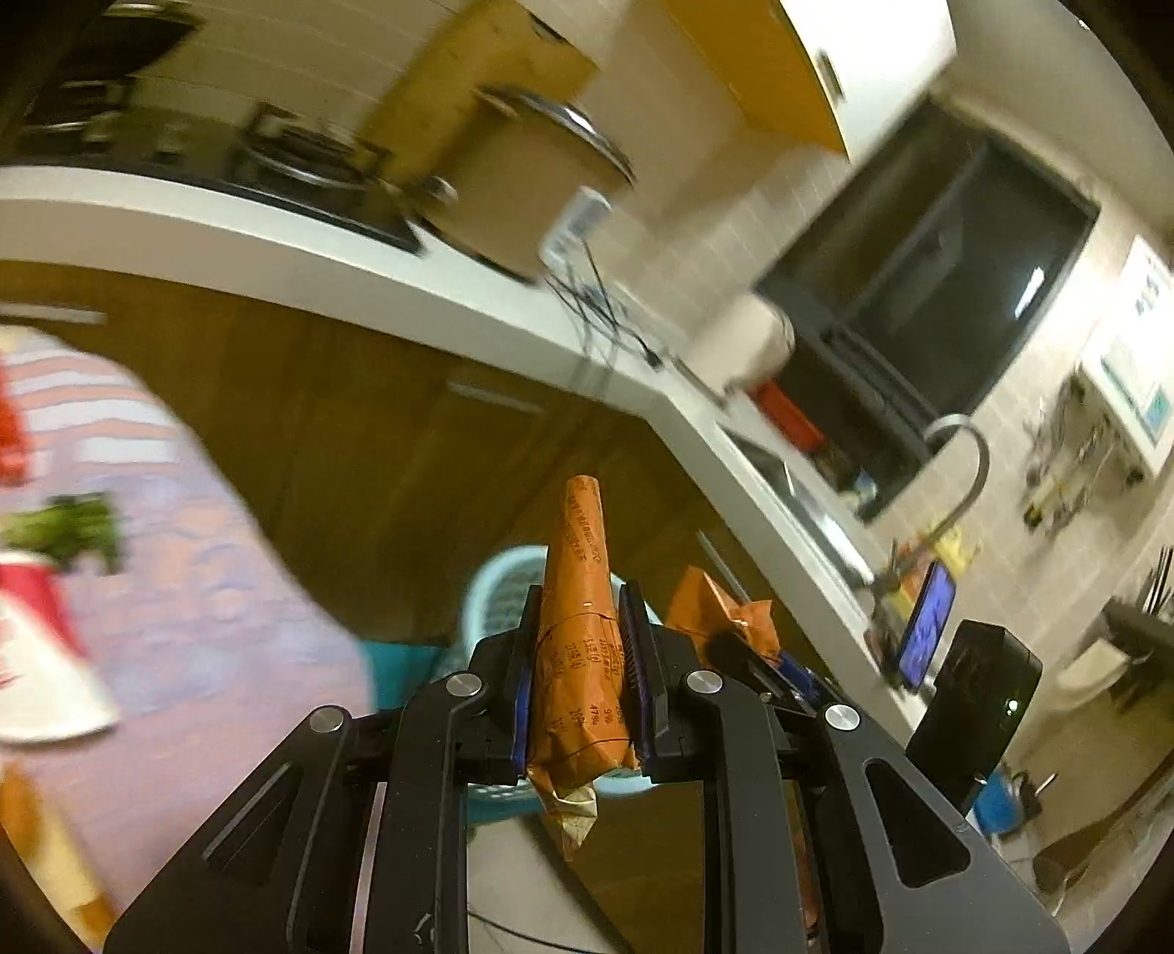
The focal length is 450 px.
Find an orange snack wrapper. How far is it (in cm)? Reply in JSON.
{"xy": [580, 737], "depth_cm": 7.2}
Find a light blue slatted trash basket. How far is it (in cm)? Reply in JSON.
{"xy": [519, 571], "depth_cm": 45.3}
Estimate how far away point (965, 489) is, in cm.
72.3
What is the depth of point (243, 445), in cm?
35.1
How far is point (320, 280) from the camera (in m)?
0.276
